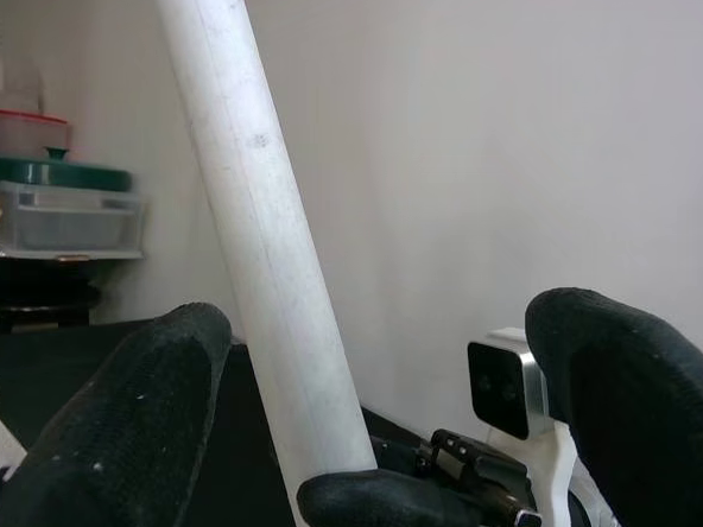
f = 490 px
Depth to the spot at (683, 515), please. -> It's about 6.3cm away.
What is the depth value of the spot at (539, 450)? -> I'd estimate 21.6cm.
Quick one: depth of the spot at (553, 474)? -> The camera is 21.0cm from the spot at (553, 474).
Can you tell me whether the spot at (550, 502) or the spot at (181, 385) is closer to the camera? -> The closer one is the spot at (181, 385).
